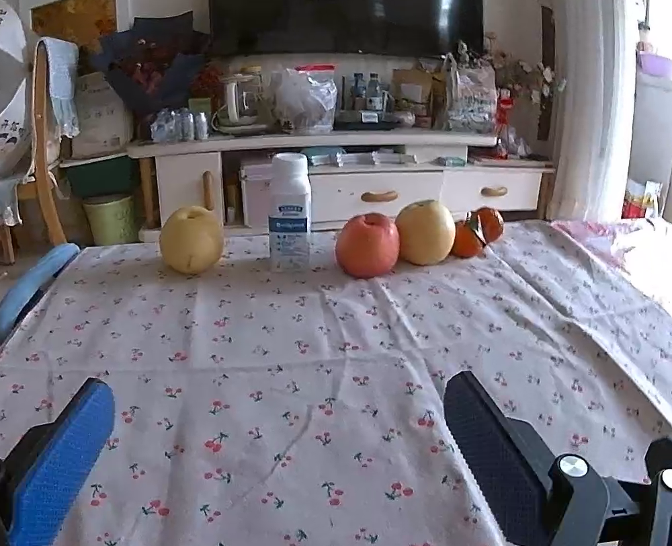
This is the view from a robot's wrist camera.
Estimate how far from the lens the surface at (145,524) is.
Roughly 0.194 meters.
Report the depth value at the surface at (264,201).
Roughly 1.451 meters.
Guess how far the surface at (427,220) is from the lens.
Roughly 0.490 meters.
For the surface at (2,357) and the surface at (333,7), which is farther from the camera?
The surface at (333,7).
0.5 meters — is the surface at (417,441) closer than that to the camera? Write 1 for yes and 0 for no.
1
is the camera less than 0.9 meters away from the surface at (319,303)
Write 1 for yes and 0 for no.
1
